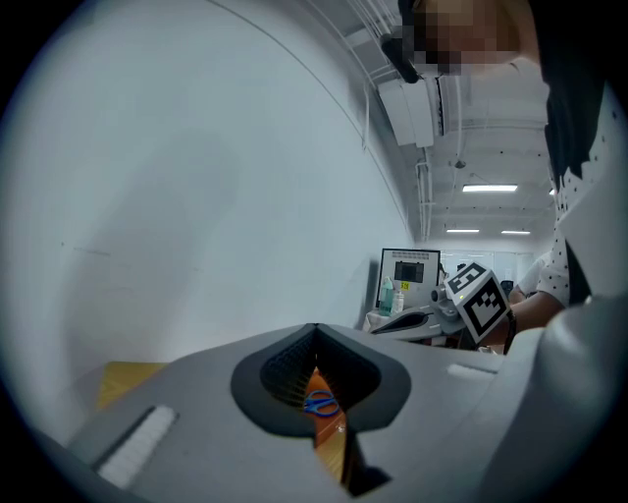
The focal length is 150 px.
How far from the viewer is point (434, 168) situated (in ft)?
9.02

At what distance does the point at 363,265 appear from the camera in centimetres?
108.7

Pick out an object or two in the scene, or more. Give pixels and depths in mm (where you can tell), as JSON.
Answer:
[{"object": "monitor", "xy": [410, 279], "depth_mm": 940}, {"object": "scissors", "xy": [320, 401]}]

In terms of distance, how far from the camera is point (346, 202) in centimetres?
86.2

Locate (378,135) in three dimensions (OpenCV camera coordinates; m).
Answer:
(0.890, -1.605, 1.647)

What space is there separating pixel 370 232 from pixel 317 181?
2.380 ft

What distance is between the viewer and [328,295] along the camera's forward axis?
2.428 ft

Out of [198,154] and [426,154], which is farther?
[426,154]

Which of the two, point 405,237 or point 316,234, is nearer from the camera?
point 316,234

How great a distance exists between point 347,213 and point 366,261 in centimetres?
45.8

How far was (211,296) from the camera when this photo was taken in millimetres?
333

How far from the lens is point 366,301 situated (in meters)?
1.18

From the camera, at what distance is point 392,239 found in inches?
76.40

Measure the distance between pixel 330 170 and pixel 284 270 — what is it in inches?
22.37

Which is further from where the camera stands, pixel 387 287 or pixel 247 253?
pixel 387 287

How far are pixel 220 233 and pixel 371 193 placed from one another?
123.0 cm

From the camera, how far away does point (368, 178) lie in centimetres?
116.0

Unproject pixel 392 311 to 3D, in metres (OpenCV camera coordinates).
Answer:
(0.533, 0.418, 0.901)
